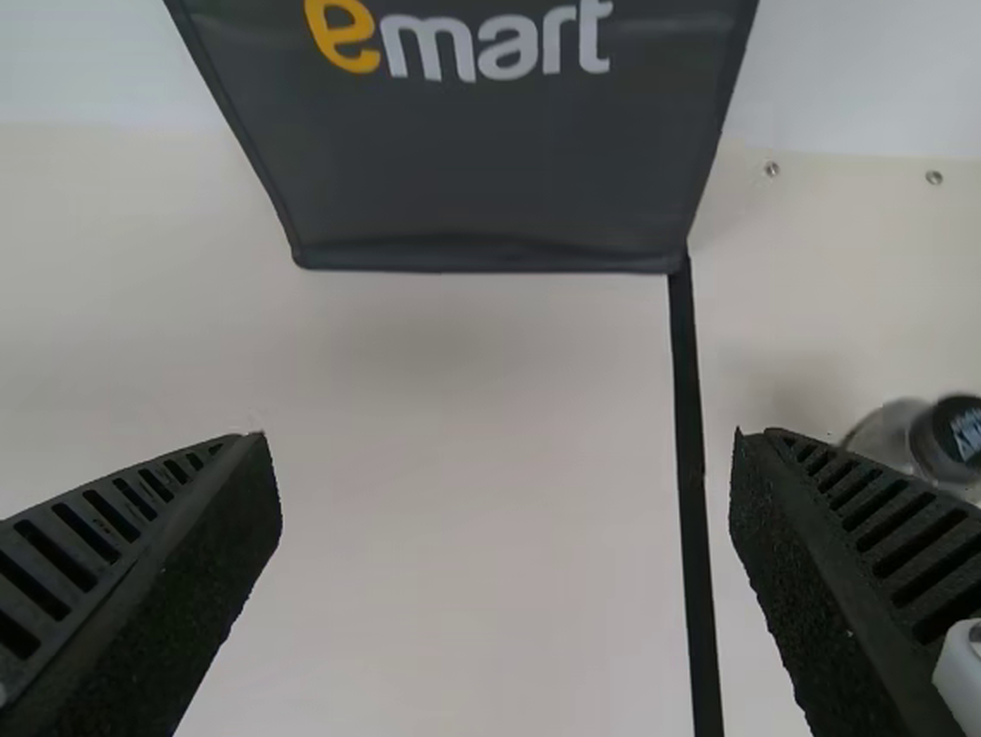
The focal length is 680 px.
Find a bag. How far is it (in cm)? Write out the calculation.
Pixel: (485, 164)
Edges: (235, 135), (719, 135)
Size in pixels = 719 - 235 = 484 px
Actual size ≈ 29.0 cm
Depth = focal length · actual size / size in pixels = 680 · 29.0 / 484 = 40.7 cm
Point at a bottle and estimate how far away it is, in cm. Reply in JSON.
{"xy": [887, 430], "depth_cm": 32.8}
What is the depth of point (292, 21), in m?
0.327
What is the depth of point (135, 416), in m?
0.462
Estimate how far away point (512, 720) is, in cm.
39.3
